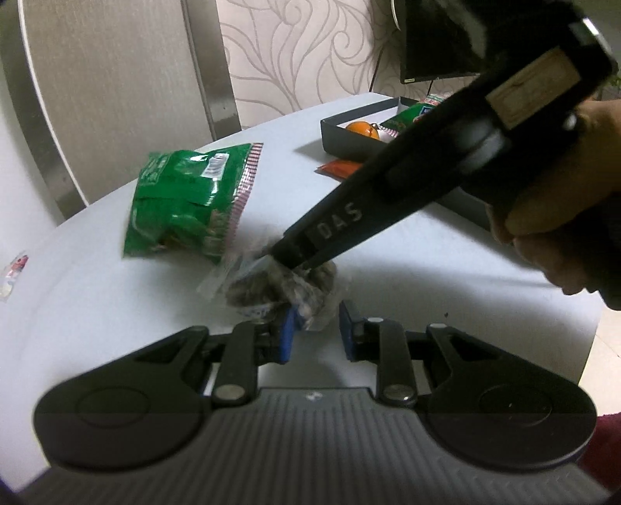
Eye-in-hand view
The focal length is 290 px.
The surface at column 367, row 279 and the surface at column 71, row 235: which one is nearer to the camera?

The surface at column 367, row 279.

Of the surface at column 494, row 398 and the surface at column 418, row 282, which one is farther from the camera?

The surface at column 418, row 282.

Quick sanity check: the surface at column 285, row 309 more than 30 centimeters out from the camera? Write 1 for yes and 0 for no.

0

